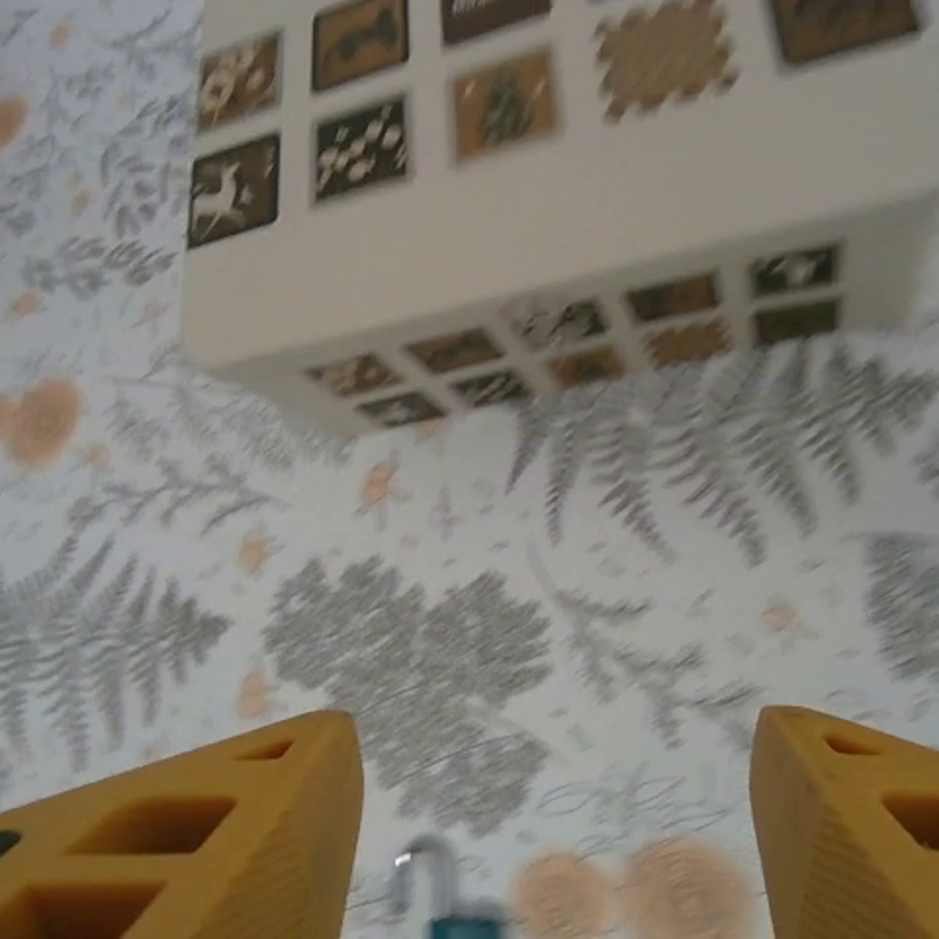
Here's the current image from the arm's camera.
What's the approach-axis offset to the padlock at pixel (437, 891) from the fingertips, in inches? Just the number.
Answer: 4.0
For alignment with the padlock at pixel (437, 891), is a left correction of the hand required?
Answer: Yes.
